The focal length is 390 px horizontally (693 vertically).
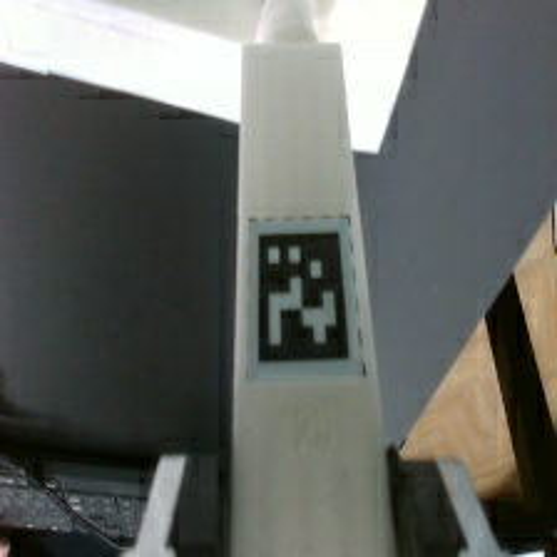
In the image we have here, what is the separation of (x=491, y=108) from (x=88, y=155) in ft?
0.838

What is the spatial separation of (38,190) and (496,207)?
321 millimetres

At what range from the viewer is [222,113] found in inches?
8.10

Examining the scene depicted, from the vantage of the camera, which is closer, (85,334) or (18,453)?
(85,334)

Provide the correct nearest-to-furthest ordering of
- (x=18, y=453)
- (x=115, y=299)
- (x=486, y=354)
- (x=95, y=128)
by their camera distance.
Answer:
(x=95, y=128) → (x=115, y=299) → (x=18, y=453) → (x=486, y=354)

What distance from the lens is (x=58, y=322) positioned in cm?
33.5

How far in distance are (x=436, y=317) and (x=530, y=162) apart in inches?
4.29

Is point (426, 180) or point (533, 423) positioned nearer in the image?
point (426, 180)

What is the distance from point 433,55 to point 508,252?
0.137 meters

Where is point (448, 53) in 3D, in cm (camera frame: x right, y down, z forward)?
(9.6, -7.2, 22.7)

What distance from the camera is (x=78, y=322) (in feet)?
1.102

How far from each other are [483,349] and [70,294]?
5.216ft

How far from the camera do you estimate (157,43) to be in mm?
187

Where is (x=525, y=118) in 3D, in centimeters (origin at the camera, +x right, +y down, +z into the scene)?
(15.5, -5.6, 25.1)

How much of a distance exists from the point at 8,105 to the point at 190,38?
0.128m

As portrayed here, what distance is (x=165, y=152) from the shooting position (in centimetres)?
25.4

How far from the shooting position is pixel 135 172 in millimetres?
261

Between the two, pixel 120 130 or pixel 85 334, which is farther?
pixel 85 334

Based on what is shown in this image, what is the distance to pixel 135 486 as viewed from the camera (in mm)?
461

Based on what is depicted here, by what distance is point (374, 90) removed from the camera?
0.203 metres

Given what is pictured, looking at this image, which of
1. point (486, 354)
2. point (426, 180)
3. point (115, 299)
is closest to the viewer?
point (426, 180)

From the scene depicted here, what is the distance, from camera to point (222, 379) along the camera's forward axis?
0.388 m

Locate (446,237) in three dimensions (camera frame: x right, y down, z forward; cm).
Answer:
(12.5, -1.6, 30.1)
